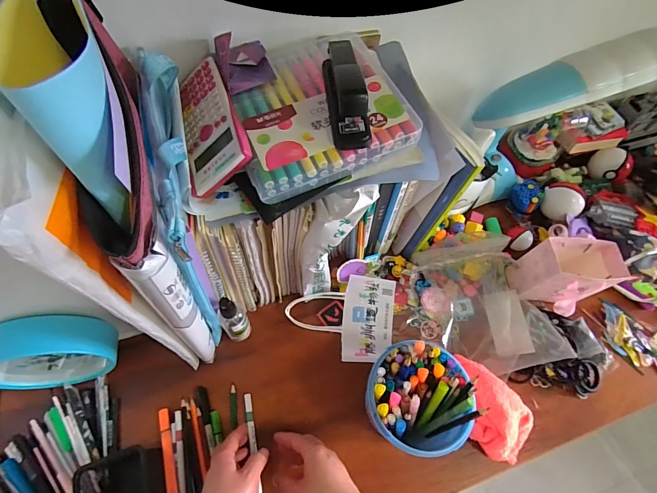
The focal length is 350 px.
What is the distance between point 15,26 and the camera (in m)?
0.232

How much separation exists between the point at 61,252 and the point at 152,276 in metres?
0.062

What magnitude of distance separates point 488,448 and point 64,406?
616 mm

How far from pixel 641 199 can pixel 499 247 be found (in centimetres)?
33.3

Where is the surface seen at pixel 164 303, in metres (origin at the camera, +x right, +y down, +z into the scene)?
(-0.154, 0.054, 0.333)

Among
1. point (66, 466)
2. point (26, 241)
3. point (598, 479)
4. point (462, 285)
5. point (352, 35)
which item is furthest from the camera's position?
point (598, 479)

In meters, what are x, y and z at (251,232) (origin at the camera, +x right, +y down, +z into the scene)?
(-0.086, -0.016, 0.391)

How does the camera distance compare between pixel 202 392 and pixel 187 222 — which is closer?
pixel 187 222

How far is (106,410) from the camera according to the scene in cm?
51.7

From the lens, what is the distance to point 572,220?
2.152 feet

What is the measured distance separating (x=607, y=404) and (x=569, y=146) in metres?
0.478

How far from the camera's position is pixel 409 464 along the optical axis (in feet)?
1.684

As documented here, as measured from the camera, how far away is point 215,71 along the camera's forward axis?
391 millimetres

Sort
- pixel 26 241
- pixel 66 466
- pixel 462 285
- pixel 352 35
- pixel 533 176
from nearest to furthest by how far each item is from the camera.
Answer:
pixel 26 241, pixel 352 35, pixel 66 466, pixel 462 285, pixel 533 176

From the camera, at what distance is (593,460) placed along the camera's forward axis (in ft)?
3.800

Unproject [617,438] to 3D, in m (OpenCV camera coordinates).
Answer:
(1.289, 0.860, 1.575)

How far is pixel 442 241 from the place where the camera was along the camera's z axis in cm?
66.7

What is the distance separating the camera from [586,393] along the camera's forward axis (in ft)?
1.824

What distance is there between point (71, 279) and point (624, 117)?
99.2 centimetres

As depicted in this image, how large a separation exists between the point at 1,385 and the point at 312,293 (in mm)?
434

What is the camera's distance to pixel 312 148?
36.2 cm

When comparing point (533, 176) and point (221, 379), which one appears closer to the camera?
point (221, 379)

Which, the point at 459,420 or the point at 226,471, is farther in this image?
the point at 459,420
